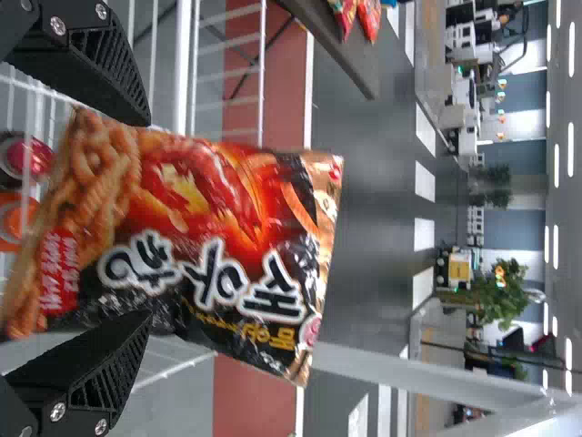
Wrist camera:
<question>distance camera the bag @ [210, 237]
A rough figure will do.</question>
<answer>Maybe 24 centimetres.</answer>
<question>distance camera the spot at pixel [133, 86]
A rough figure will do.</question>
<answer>Maybe 14 centimetres.</answer>
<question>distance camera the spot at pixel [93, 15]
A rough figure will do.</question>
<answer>Maybe 11 centimetres.</answer>
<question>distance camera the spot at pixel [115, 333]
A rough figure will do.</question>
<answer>Maybe 13 centimetres.</answer>
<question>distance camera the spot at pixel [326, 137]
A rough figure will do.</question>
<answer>Maybe 281 centimetres.</answer>
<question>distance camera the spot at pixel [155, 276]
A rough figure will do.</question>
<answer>Maybe 23 centimetres.</answer>
